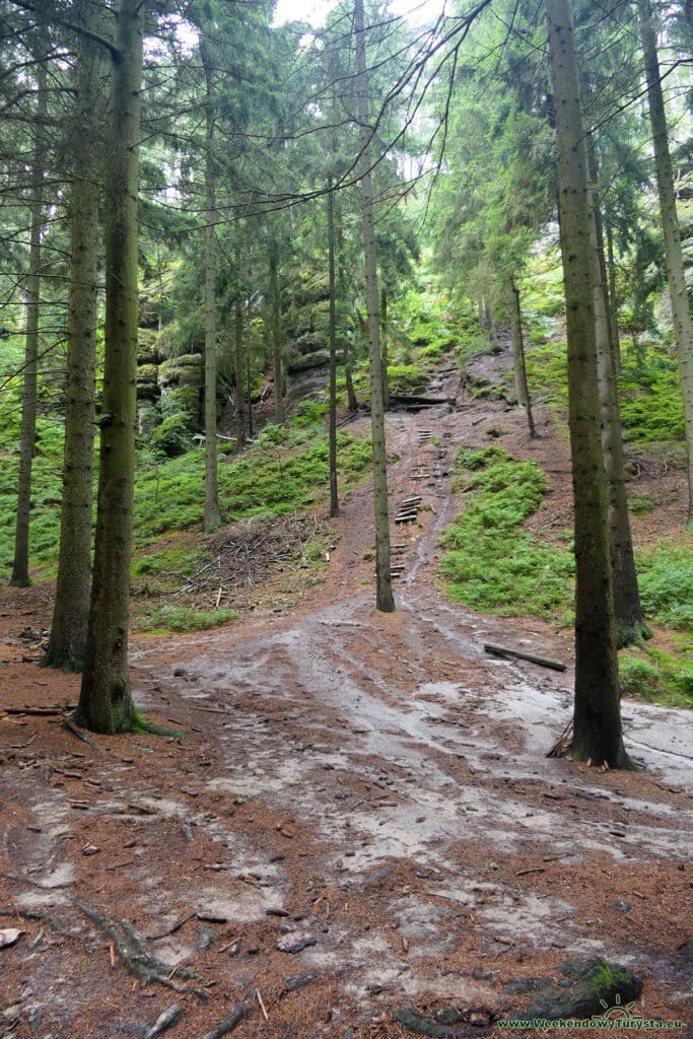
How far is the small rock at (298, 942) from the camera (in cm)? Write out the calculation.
Endpoints: (279, 951), (312, 934)
True span ≈ 16.9 cm
Apparent span = √((312 − 279)² + (951 − 934)²) = 37 px
Focal length ≈ 530 px
Depth = focal length × true span ÷ apparent span = 530 × 16.9 ÷ 37 = 242.1 cm
